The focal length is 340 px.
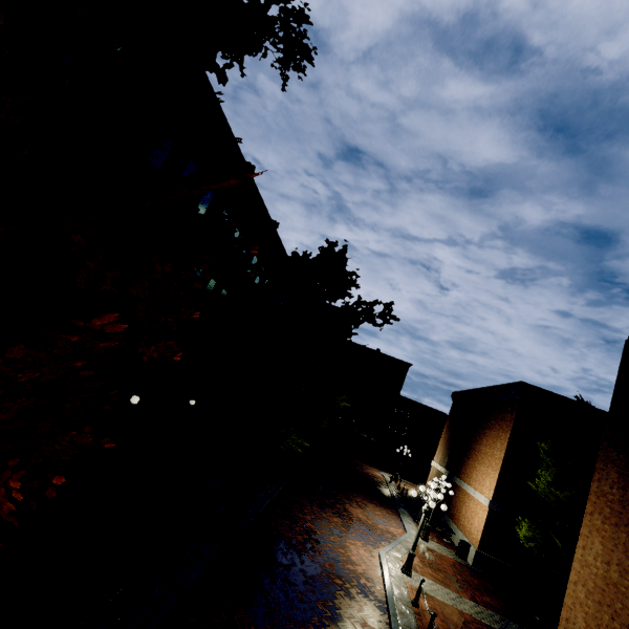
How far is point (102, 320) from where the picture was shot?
8.62 ft

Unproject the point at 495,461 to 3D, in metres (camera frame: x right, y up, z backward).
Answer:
(10.66, -8.76, -19.67)

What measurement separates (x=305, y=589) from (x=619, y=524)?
985 cm

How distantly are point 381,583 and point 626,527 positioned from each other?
26.3 ft

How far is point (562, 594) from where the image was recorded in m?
14.6

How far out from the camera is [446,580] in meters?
14.5

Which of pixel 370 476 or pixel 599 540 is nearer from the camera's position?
pixel 599 540

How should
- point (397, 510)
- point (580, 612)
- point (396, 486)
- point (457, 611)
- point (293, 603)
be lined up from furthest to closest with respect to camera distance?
point (396, 486), point (397, 510), point (457, 611), point (580, 612), point (293, 603)

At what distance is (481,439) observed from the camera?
22.8m

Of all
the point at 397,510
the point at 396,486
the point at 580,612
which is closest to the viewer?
the point at 580,612

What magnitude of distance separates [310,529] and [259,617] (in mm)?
6622

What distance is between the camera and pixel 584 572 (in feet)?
35.6

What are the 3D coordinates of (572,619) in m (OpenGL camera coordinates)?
(8.29, -9.81, -10.59)

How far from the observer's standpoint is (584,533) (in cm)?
1148

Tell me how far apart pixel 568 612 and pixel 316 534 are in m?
8.84

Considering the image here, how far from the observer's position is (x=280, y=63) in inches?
222

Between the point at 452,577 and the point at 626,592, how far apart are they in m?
7.62

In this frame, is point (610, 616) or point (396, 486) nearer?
point (610, 616)

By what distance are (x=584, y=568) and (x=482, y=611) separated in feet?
14.5

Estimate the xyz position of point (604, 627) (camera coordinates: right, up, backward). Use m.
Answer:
(8.33, -9.03, -9.49)

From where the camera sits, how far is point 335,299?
12.0 meters

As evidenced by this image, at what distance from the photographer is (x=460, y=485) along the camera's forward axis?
75.7 feet

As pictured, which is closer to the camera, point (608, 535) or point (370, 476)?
point (608, 535)
